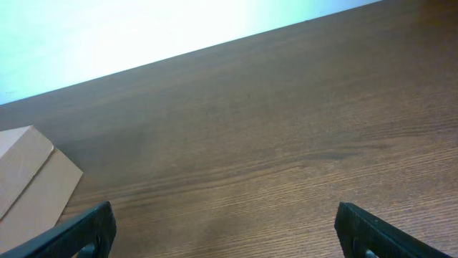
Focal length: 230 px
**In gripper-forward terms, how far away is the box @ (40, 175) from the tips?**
15.5cm

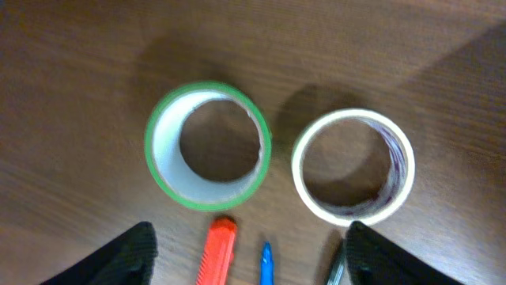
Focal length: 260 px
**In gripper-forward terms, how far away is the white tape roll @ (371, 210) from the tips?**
8.9cm

